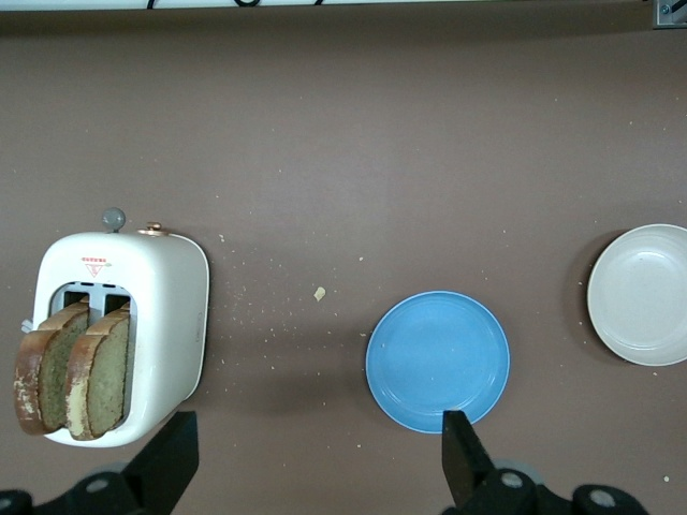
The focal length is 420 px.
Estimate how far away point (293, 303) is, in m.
0.583
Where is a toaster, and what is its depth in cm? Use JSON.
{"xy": [154, 268], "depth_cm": 42.3}
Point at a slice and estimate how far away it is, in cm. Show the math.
Pixel: (46, 346)
Edge pixels: (31, 434), (58, 311)
Size in pixels = sqrt((58 - 31)**2 + (434 - 311)**2) = 126 px
Real size ~ 10.9 cm
Depth = focal length * real size / size in pixels = 420 * 10.9 / 126 = 36.3 cm
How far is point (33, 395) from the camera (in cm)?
35.2
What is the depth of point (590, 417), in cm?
59.9
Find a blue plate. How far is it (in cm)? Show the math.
Pixel: (437, 351)
Edge pixels: (368, 382), (505, 339)
Size in pixels = sqrt((505 - 368)**2 + (382 - 339)**2) = 144 px
Real size ~ 19.8 cm
Depth = focal length * real size / size in pixels = 420 * 19.8 / 144 = 57.8 cm
